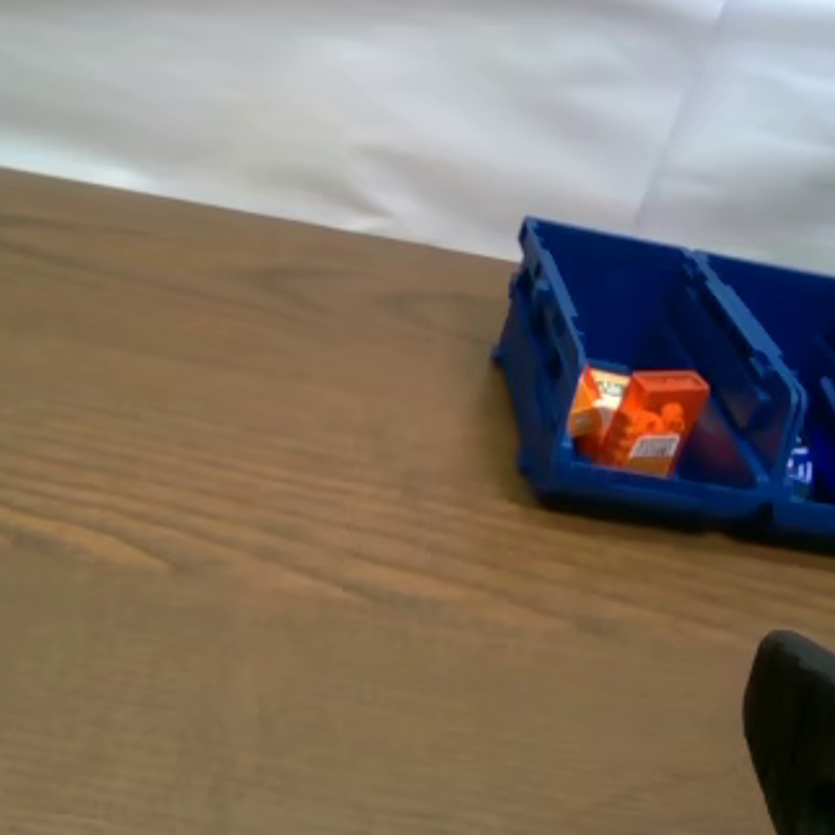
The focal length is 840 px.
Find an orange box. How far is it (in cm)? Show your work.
Location: (657, 418)
Edge pixels: (631, 471), (676, 372)
Apparent size = √((676 - 631)² + (471 - 372)²) = 109 px
Real size ≈ 5.0 cm
Distance = focal length · real size / apparent size = 840 · 5.0 / 109 = 38.5 cm
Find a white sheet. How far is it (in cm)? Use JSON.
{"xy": [805, 84], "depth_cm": 53.4}
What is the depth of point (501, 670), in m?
0.311
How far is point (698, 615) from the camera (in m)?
0.352
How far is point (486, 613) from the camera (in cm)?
33.4
